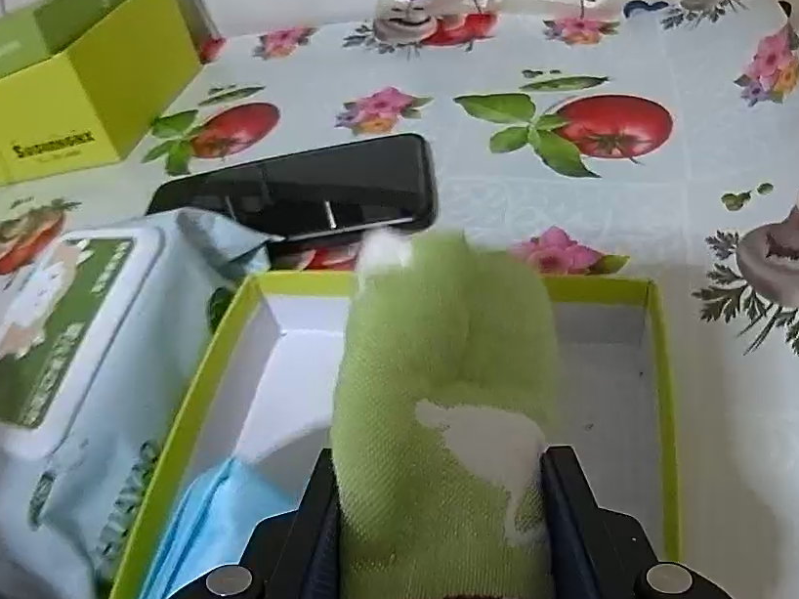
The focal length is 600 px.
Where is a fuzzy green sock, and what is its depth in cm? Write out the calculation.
Pixel: (445, 388)
Edge pixels: (332, 422), (551, 422)
Span in pixels = 551 − 332 = 219 px
True span ≈ 4.2 cm
Depth = focal length × true span / span in pixels = 600 × 4.2 / 219 = 11.5 cm
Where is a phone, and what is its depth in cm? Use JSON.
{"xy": [310, 198], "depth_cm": 28.9}
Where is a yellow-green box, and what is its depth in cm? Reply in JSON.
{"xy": [77, 110], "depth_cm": 34.7}
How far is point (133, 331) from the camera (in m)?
0.179
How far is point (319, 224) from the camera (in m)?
0.276
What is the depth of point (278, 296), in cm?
22.8
